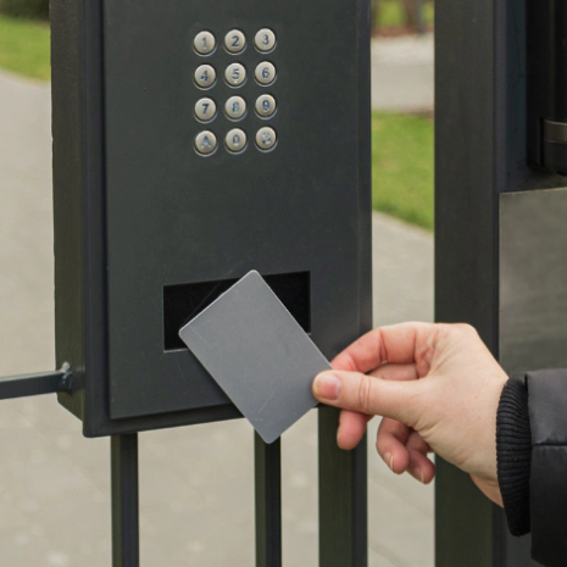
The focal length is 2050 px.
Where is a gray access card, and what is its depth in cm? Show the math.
Location: (257, 355)
Edges: (222, 294), (295, 422)
Apparent size = sqrt((295 - 222)^2 + (422 - 294)^2) = 147 px
Real size: about 8.8 cm
Distance = focal length * real size / apparent size = 2050 * 8.8 / 147 = 122.7 cm
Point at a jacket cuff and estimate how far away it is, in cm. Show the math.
Location: (515, 455)
Edges: (512, 378), (517, 534)
Apparent size = sqrt((517 - 512)^2 + (534 - 378)^2) = 156 px
Real size: about 9.4 cm
Distance = focal length * real size / apparent size = 2050 * 9.4 / 156 = 123.5 cm
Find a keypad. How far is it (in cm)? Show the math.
Location: (235, 90)
Edges: (234, 29), (235, 154)
Apparent size = sqrt((235 - 234)^2 + (154 - 29)^2) = 125 px
Real size: about 7.2 cm
Distance = focal length * real size / apparent size = 2050 * 7.2 / 125 = 118.1 cm
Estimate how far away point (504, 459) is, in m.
1.222
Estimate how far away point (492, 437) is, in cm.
123.3
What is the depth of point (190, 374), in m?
1.203
